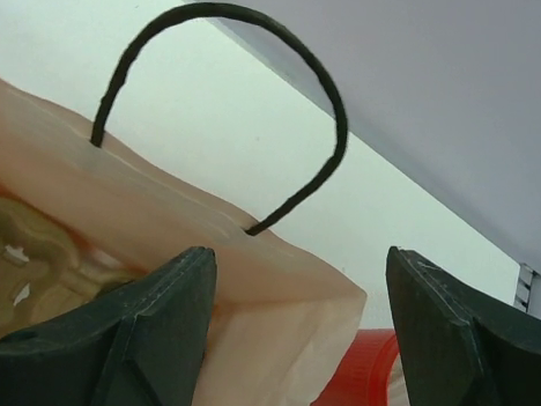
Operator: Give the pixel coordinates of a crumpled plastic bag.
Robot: Not in frame.
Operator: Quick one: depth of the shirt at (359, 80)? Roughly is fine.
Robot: No shirt in view.
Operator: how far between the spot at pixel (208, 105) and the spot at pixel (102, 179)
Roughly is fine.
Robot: ~0.29 m.
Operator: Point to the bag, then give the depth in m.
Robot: (269, 336), 0.27 m
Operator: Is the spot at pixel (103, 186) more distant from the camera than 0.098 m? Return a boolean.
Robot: True
